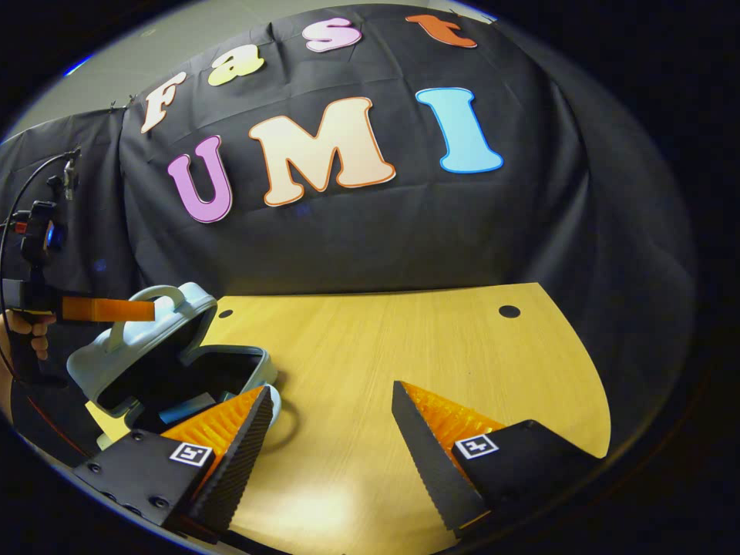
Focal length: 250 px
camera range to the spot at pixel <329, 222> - 0.70 m.
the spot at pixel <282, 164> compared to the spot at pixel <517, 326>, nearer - The spot at pixel <517, 326>.
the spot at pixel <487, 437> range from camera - 0.07 m.
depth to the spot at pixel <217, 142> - 0.57 m.
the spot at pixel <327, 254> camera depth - 0.75 m.
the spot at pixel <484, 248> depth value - 0.69 m.
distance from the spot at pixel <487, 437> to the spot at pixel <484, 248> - 0.71 m.
